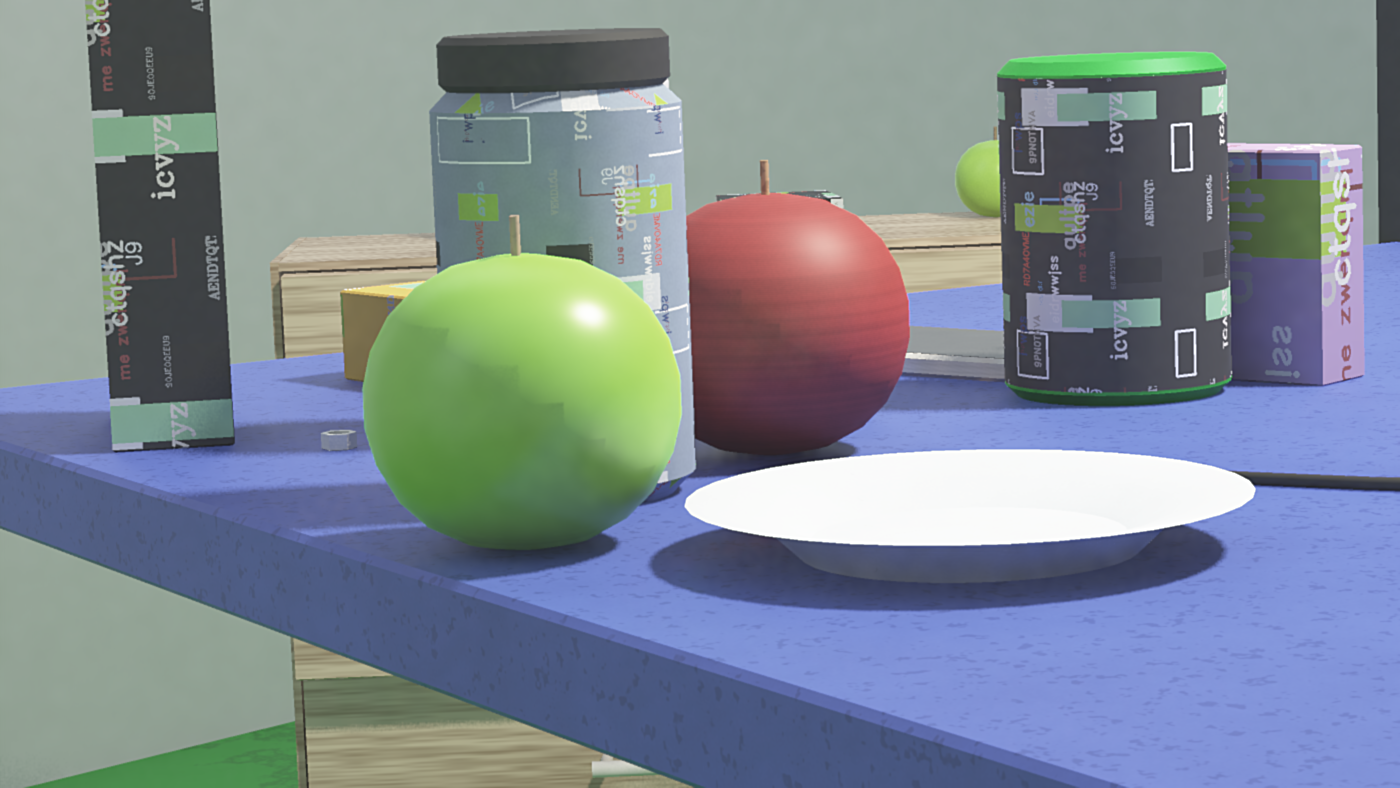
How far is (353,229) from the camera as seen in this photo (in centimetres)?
401.5

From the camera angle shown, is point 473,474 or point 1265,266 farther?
point 1265,266

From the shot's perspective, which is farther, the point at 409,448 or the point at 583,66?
the point at 583,66

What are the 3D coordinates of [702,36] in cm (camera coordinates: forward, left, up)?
(442.7, -0.3, 47.5)

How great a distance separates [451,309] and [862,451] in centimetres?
20.6

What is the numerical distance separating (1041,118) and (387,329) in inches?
11.80

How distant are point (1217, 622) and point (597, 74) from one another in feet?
0.83

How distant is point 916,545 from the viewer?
0.76 metres

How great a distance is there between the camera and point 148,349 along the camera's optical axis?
1.04m

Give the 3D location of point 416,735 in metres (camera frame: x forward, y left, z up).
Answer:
(2.293, 0.195, -0.235)

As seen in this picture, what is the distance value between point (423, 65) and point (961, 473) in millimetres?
3254

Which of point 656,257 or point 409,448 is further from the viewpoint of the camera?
point 656,257

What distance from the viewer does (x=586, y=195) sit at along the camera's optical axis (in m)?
0.89

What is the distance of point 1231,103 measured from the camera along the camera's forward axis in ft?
17.41

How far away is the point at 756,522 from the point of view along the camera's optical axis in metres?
0.81

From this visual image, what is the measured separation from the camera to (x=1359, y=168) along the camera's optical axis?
1.10m

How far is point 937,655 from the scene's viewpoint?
0.71m
